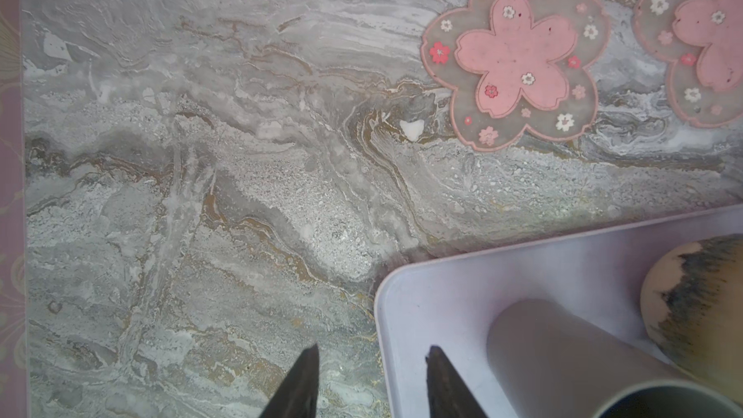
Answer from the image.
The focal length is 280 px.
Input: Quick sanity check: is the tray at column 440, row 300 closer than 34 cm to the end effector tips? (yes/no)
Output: Yes.
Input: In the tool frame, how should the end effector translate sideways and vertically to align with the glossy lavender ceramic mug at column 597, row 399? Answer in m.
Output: 0.099 m right, 0.038 m down.
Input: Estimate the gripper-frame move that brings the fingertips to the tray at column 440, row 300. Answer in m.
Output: 0.059 m right, 0.087 m down, 0.113 m forward.
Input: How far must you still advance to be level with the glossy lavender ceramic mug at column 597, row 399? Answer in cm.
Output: 1.0 cm.
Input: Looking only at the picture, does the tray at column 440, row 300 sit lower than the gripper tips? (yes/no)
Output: No.
